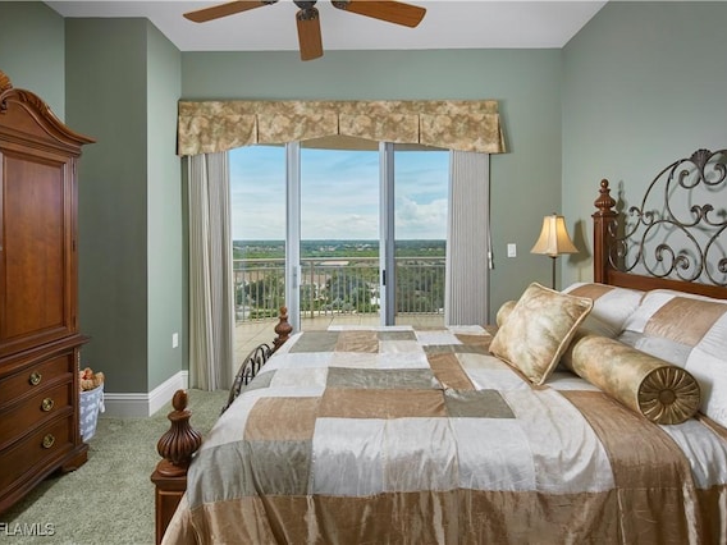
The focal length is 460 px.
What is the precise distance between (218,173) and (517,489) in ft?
11.2

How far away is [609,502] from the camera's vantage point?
1187mm

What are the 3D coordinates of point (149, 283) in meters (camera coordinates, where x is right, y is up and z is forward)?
(-1.55, -0.08, 3.38)

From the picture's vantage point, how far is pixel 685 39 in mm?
2340

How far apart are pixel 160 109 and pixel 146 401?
219 centimetres

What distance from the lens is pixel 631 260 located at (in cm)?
284

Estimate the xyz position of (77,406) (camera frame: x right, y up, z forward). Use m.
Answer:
(-1.59, -0.74, 2.60)

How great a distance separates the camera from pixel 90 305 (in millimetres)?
3414

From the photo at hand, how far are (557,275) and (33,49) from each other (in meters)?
4.15

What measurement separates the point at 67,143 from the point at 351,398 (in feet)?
6.89

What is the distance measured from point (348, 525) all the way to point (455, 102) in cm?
337

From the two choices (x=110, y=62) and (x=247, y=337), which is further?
(x=247, y=337)

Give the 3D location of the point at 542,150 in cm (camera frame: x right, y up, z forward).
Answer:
(150, 102, 380)

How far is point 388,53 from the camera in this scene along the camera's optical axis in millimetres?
3798

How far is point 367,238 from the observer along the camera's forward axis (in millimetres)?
4016

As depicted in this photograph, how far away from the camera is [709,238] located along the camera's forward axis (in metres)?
2.14

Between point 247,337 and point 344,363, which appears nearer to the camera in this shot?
point 344,363

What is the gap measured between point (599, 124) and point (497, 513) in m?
2.94

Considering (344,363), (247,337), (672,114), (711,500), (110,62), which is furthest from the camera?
(247,337)

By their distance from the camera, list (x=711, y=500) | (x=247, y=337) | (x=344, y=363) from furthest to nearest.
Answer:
1. (x=247, y=337)
2. (x=344, y=363)
3. (x=711, y=500)

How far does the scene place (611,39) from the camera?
305 centimetres

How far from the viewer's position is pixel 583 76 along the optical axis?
343cm
